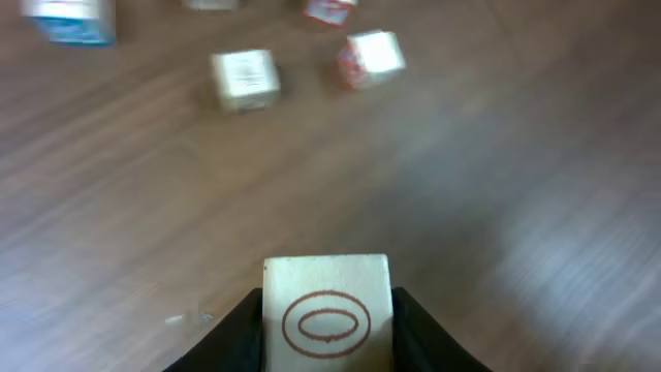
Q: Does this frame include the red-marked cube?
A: yes
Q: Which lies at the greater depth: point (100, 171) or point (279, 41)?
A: point (279, 41)
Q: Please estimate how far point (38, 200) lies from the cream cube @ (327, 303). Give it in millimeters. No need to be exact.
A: 215 mm
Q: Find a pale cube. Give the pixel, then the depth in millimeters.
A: (245, 80), 215 mm
